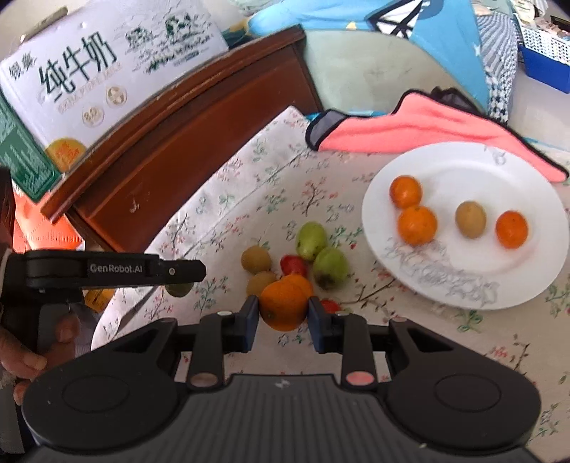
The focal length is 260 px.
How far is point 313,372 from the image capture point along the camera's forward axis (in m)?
0.174

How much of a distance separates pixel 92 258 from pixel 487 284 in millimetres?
246

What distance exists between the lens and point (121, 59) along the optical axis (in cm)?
25.3

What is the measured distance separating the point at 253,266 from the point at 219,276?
54mm

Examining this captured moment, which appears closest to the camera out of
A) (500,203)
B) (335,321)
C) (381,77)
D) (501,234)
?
(335,321)

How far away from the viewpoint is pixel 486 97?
254mm

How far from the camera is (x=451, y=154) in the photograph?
0.242 metres

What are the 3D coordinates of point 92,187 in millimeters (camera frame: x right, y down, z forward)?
(-239, -66, 270)

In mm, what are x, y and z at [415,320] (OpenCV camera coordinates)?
(95, 57, 165)

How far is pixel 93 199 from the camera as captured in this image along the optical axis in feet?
0.910

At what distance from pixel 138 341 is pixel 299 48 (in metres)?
0.521

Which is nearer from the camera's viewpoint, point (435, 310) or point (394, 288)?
point (435, 310)

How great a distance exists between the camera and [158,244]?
0.332m

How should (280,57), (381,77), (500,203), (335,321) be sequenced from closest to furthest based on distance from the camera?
(335,321), (500,203), (381,77), (280,57)

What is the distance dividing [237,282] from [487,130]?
1.104 feet

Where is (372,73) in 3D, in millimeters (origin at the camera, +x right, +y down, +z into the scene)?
(150, -272, 355)

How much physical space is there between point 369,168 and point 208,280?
0.227m

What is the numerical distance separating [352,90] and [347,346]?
18.20 inches

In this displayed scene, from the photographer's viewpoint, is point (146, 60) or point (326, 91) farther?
point (326, 91)

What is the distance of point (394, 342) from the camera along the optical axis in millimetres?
76

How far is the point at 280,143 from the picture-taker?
0.396 metres

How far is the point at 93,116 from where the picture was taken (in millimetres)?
251

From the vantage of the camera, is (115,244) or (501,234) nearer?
(501,234)
